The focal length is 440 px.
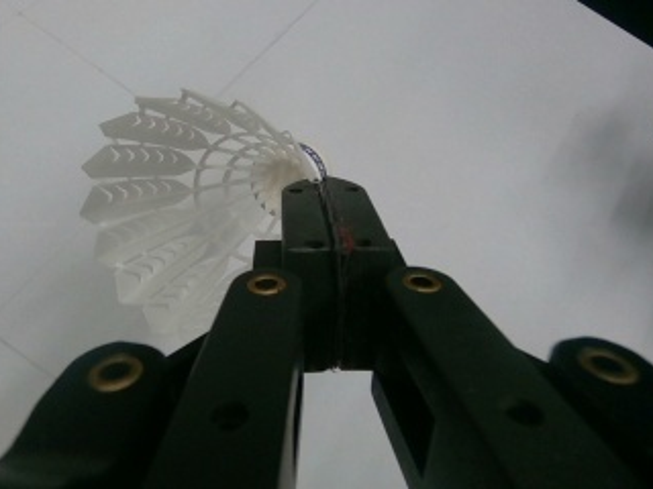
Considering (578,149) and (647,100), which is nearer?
(578,149)

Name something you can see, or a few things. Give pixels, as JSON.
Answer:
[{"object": "white shuttlecock", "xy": [190, 198]}]

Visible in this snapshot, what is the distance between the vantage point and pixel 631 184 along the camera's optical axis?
285mm

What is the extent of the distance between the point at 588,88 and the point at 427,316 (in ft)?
1.01

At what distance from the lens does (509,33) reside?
30.8 centimetres

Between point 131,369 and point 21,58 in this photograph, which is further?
point 21,58

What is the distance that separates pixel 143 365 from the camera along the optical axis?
0.199 ft

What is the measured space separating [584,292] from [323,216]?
0.20m

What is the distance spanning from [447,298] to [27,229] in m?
0.18

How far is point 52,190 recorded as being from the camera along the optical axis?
185 millimetres

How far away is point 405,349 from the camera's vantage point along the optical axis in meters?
0.07

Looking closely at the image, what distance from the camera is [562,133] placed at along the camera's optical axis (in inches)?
11.26

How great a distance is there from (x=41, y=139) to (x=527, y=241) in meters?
0.25

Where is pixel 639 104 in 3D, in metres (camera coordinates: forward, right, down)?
(0.314, 0.212, -0.095)

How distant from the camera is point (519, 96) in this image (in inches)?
11.35

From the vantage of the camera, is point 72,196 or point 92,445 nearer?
point 92,445

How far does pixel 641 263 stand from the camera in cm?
26.4

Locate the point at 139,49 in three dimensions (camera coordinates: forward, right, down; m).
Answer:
(0.223, -0.097, -0.101)
